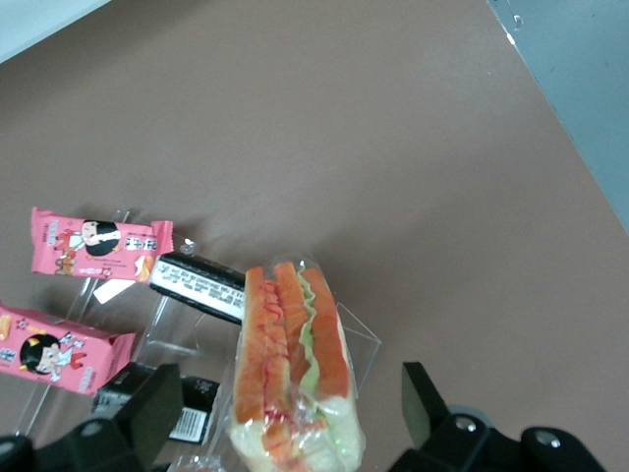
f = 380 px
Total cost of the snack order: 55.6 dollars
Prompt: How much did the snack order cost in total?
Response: The snack order cost 55.6 dollars.

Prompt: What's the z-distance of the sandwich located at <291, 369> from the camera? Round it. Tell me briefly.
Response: Close to 16 centimeters.

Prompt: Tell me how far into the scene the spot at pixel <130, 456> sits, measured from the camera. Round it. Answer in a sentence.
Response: It's roughly 8 centimeters from the lens.

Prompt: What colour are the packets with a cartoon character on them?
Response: They are pink.

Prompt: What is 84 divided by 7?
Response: 84 divided by 7 is 12.

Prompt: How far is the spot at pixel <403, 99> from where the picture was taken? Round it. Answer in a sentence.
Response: The depth is 41 centimeters.

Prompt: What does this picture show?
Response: A gripper's black fingers are near a clear plastic holder with pink snack packets, dark packages and a wrapped sandwich, all on a plain surface.

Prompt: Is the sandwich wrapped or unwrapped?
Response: Wrapped in clear plastic

